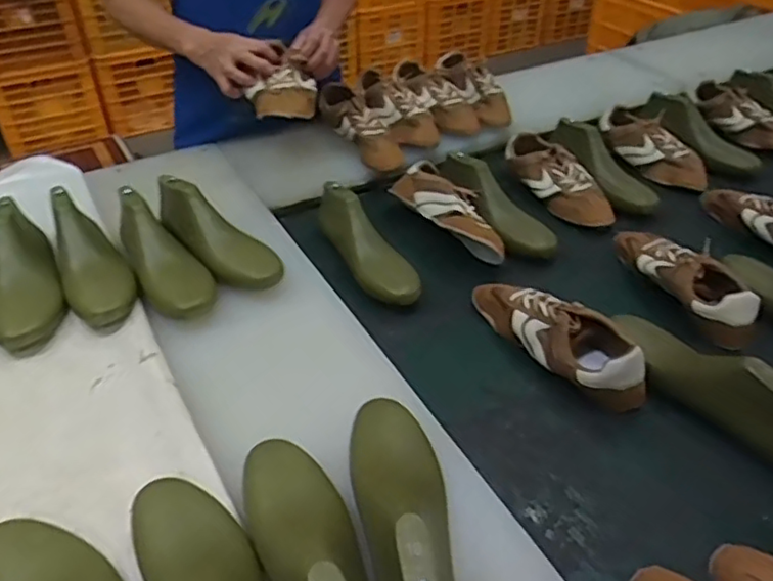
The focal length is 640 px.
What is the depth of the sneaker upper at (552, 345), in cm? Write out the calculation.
Edge pixels: (473, 289), (645, 400)
True span ≈ 26.4 cm
Span in pixels = √((645 - 473)² + (400 - 289)²) = 205 px
Distance from the camera = focal length × true span / span in pixels = 640 × 26.4 / 205 = 82.4 cm
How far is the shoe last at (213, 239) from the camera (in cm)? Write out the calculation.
Edge pixels: (158, 179), (279, 281)
True span ≈ 22.6 cm
Span in pixels = √((279 - 158)² + (281 - 179)²) = 158 px
Distance from the camera = focal length × true span / span in pixels = 640 × 22.6 / 158 = 91.5 cm
